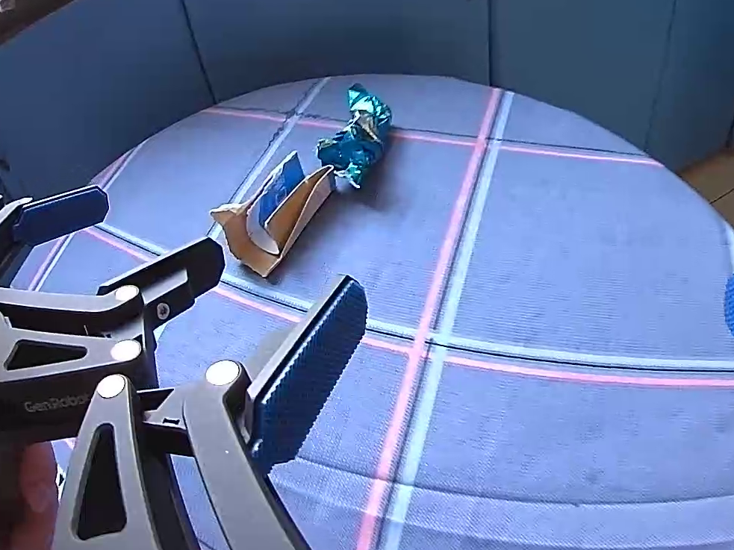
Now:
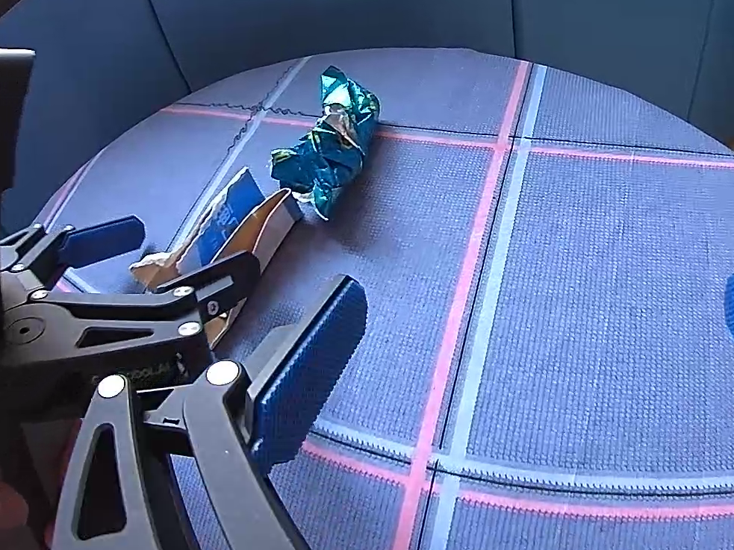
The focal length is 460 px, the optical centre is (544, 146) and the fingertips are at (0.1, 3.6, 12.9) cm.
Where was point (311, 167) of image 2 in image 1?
[349, 151]
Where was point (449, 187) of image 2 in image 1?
[441, 171]
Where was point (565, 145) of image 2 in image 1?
[526, 144]
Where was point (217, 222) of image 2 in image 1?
[275, 187]
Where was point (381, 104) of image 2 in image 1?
[392, 113]
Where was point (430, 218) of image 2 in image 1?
[426, 191]
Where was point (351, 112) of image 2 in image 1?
[373, 116]
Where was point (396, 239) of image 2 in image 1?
[403, 203]
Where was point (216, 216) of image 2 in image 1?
[274, 182]
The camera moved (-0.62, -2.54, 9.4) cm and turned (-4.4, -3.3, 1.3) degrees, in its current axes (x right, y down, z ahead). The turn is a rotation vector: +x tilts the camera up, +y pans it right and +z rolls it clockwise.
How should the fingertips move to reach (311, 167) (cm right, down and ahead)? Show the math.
Same point in image 1: (349, 151)
Lens distortion: large, but it has little effect on this depth
Without the rotation = (349, 151) rotated by (4.4, 3.3, -1.3) degrees = (379, 120)
Shift in x = 379 − 311 = 68 px
Pixels from centre = 379 − 544 = -165 px
Depth = (focal length × move right − pixels from centre × move ahead) ÷ shift = (460 × (-0.62) − (-165) × 9.4) ÷ 68 = (-285.2 − (-1551)) ÷ 68 = 1265.8 ÷ 68 = 18.6 cm
Right of the camera ≈ -10.5 cm
Down from the camera ≈ 1.0 cm
From the fingertips = (right, down, depth) − fingertips = (-10.5, 1.0, 18.6) − (0.1, 3.6, 12.9) = (-10.6, -2.6, 5.7) cm
Between the fingers? no
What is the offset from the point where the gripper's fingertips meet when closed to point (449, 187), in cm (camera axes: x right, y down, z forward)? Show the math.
Same point in image 1: (441, 171)
Lens distortion: small
Without the rotation = (441, 171) rotated by (4.4, 3.3, -1.3) degrees = (469, 138)
Shift in y = 138 − 187 = -49 px
Pixels from centre = 138 − 146 = -8 px
Depth = (focal length × move down − pixels from centre × move ahead) ÷ shift = (460 × (-2.54) − (-8) × 9.4) ÷ (-49) = (-1168.4 − (-75.2)) ÷ (-49) = -1093.2 ÷ (-49) = 22.3 cm
Right of the camera = (x − centre x) × depth ÷ focal length = (449 − 544) × 22.3 ÷ 460 = -4.6 cm
Down from the camera = (y − centre y) × depth ÷ focal length = (187 − 146) × 22.3 ÷ 460 = 2.0 cm
From the fingertips = (right, down, depth) − fingertips = (-4.6, 2.0, 22.3) − (0.1, 3.6, 12.9) = (-4.7, -1.6, 9.4) cm
Between the fingers? no
